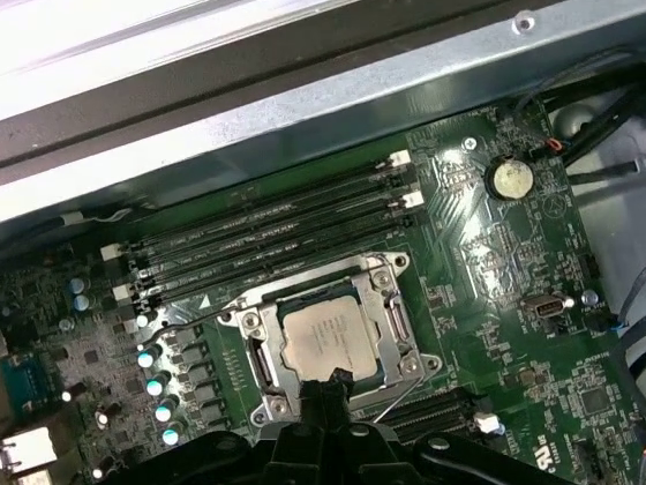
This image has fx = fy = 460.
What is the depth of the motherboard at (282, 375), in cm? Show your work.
True span ≈ 28.7 cm
Opposite edges: (72, 434), (601, 287)
Span in pixels = √((601 − 72)² + (434 − 287)²) = 549 px
Depth = focal length × true span ÷ span in pixels = 460 × 28.7 ÷ 549 = 24.0 cm
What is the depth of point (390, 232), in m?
0.235
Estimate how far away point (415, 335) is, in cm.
23.8
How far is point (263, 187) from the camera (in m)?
0.237
